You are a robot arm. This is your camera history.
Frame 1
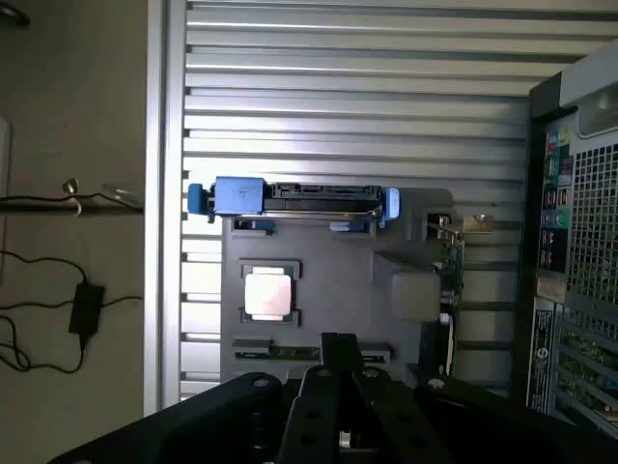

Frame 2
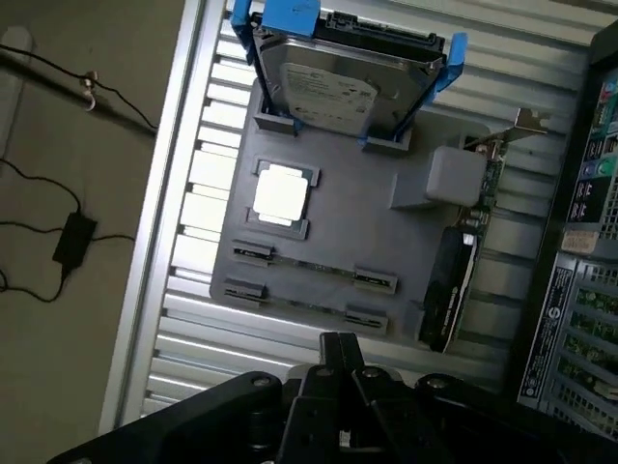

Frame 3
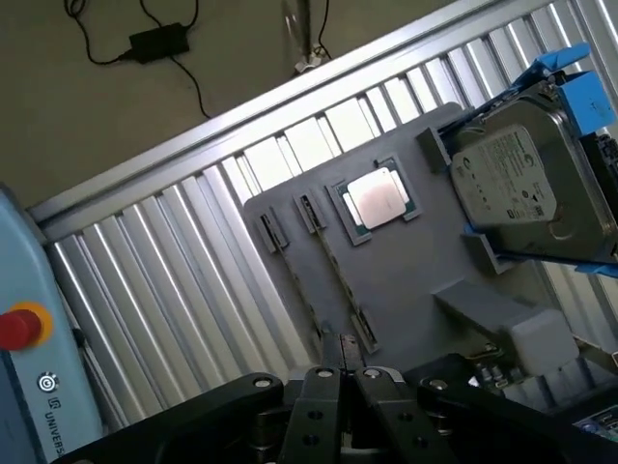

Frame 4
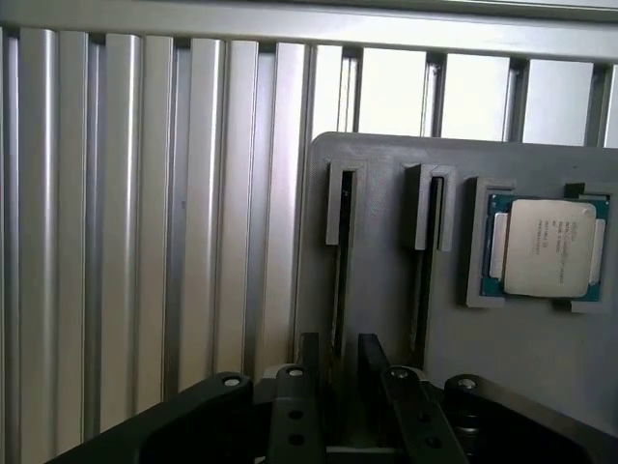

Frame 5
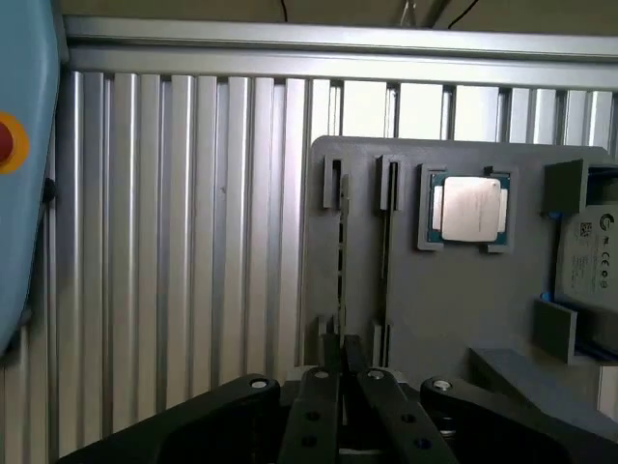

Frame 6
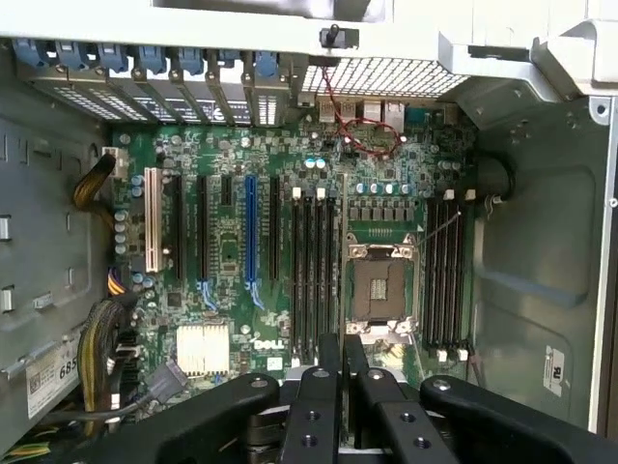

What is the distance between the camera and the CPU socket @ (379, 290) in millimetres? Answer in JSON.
{"result_mm": 352}
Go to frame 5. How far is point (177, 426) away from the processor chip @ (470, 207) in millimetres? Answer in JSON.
{"result_mm": 222}
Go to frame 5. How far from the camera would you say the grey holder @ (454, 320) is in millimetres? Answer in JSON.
{"result_mm": 265}
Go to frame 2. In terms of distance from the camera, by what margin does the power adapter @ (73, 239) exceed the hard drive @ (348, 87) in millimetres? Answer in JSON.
{"result_mm": 976}
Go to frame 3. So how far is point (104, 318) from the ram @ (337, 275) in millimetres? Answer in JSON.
{"result_mm": 214}
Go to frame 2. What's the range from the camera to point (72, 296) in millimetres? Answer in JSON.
{"result_mm": 1230}
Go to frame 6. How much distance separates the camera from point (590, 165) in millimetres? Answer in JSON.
{"result_mm": 227}
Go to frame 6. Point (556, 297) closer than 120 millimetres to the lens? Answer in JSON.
{"result": false}
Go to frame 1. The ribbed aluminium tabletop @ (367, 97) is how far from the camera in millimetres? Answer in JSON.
{"result_mm": 363}
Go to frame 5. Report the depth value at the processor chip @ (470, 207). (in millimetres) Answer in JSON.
{"result_mm": 248}
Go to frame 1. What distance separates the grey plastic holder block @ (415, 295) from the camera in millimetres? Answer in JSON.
{"result_mm": 222}
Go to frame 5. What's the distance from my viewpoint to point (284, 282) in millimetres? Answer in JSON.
{"result_mm": 272}
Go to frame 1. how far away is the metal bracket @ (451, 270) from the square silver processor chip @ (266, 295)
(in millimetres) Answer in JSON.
{"result_mm": 161}
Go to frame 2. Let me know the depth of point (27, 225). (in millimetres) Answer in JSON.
{"result_mm": 1226}
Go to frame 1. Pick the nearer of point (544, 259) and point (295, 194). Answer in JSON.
{"result": "point (295, 194)"}
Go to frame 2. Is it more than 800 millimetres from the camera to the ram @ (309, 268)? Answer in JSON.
{"result": false}
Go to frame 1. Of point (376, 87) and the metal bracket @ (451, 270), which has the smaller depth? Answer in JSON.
{"result": "metal bracket @ (451, 270)"}
